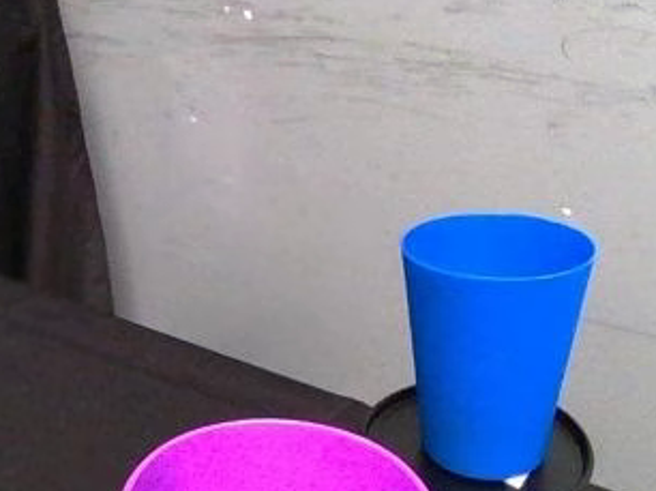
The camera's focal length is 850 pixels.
* **longest side of the blue cup located at (470, 393):** 0.096m
* **the blue cup located at (470, 393) breadth:** 0.051m
